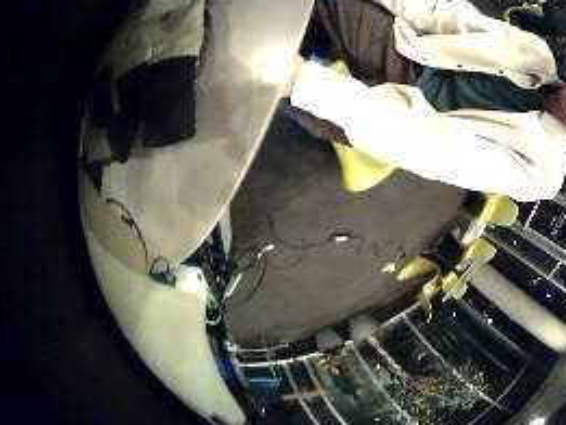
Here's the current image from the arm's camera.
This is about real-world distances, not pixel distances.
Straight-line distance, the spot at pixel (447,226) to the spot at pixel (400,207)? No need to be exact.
1.4 m
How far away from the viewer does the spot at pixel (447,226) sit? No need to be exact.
1.6 m
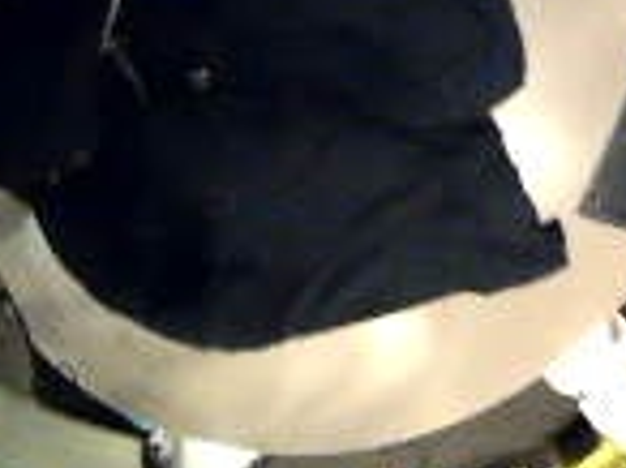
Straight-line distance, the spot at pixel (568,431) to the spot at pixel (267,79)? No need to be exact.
3.2 m
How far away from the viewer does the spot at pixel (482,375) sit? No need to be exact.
0.3 m
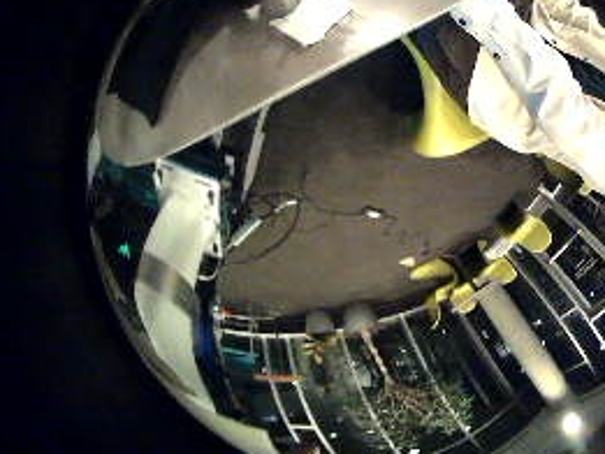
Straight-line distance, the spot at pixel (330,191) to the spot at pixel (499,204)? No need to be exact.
2.1 m
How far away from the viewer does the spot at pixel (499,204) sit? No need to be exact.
1.2 m
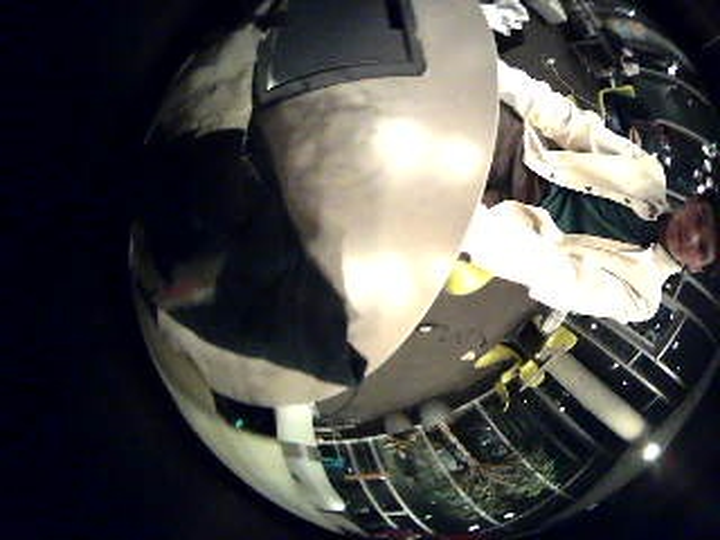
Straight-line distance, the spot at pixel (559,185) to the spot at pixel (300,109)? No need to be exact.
0.5 m
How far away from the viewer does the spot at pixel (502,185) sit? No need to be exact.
0.4 m
